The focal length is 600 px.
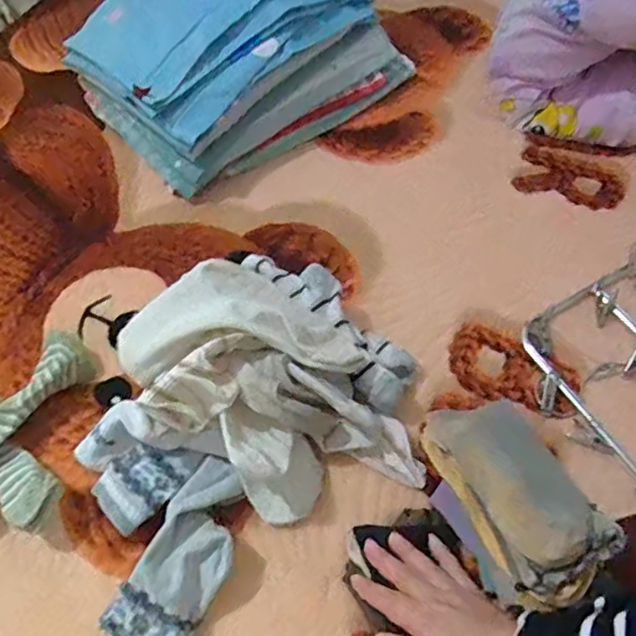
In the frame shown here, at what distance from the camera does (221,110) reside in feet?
2.460

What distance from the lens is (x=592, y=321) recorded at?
67.0 cm

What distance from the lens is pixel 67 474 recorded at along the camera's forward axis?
59.9cm

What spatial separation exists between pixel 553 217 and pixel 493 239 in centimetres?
8.4

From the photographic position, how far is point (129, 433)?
0.566m

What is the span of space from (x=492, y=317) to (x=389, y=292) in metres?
0.122

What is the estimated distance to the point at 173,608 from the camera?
1.607 feet

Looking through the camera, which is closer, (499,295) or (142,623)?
(142,623)

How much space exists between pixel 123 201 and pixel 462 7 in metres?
0.727

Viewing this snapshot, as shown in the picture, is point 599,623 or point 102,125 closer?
point 599,623

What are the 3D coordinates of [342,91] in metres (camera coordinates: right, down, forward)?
(0.036, -0.326, 0.851)

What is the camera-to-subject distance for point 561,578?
1.477 ft

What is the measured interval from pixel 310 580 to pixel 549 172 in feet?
1.937

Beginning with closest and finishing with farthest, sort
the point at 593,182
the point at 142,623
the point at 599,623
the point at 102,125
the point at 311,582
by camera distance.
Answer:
the point at 599,623 → the point at 142,623 → the point at 311,582 → the point at 593,182 → the point at 102,125

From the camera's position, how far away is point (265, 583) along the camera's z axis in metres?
0.536

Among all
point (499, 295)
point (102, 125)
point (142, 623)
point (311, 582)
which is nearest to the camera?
point (142, 623)

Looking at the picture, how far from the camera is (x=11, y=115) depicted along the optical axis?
91.8 centimetres

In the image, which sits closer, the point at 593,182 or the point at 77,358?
the point at 77,358

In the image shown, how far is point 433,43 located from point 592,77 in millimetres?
292

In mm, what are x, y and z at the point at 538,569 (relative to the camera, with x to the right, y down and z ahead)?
(164, 187, 454)

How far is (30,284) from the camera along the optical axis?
735mm

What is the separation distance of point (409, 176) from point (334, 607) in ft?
1.767

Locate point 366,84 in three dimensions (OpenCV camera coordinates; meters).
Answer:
(0.070, -0.340, 0.863)
